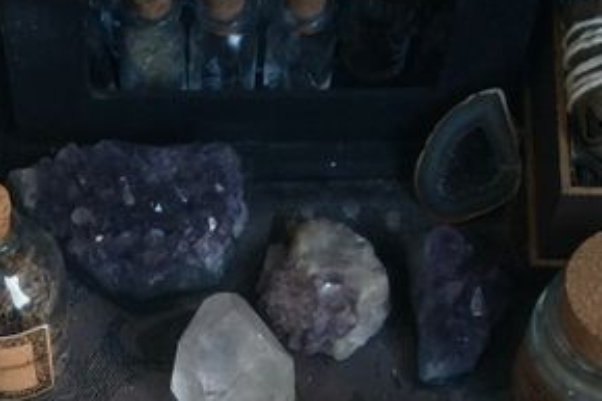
* **the purple crystal seen at column 140, row 212 span:** 6cm
* **range to the purple crystal seen at column 140, row 212:** 65cm
